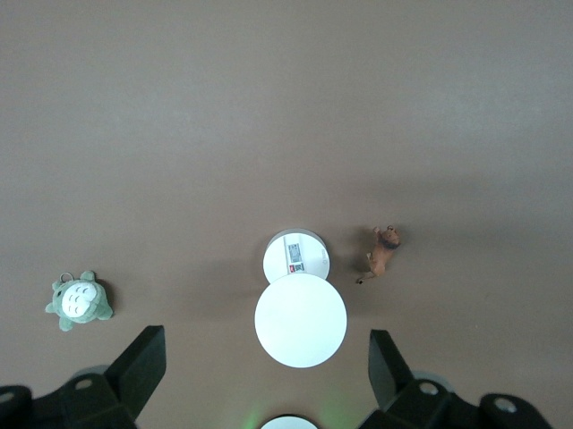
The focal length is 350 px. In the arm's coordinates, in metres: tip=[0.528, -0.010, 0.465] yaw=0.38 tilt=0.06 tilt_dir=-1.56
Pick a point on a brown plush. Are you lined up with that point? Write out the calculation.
Brown plush: pixel (389, 239)
Where the gripper would land: (289, 216)
Error right in the picture ≈ 0.164 m
Error up in the picture ≈ -0.032 m
Picture right, in the arm's axes = (cos(yaw), sin(yaw)) = (cos(0.38), sin(0.38)) = (0.929, 0.371)
Picture up, in the arm's axes = (-sin(yaw), cos(yaw)) = (-0.371, 0.929)
Move = error right * picture right + error up * picture up = 0.164 * (0.929, 0.371) + (-0.032) * (-0.371, 0.929) = (0.164, 0.031) m
New position = tip + move = (0.528, -0.010) + (0.164, 0.031) = (0.692, 0.021) m
Distance to move = sqrt(0.164^2 + 0.031^2) = 0.167 m
Lined up (within 0.02 m)? 0.167 >= 0.02, so no
